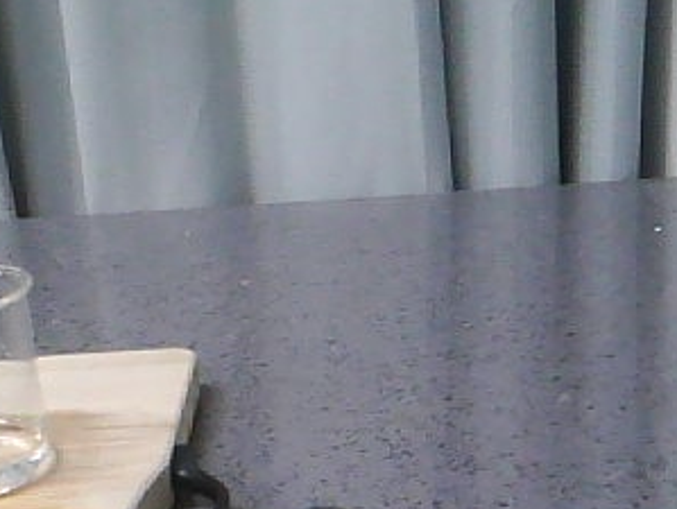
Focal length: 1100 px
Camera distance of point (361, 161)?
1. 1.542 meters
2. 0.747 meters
2

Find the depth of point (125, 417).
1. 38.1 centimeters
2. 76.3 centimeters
1

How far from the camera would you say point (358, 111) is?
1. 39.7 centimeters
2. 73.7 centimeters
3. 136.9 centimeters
2

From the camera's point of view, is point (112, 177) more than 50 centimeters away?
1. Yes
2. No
1

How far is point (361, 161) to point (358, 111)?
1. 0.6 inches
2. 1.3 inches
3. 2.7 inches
2

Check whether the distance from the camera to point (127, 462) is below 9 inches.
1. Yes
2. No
2

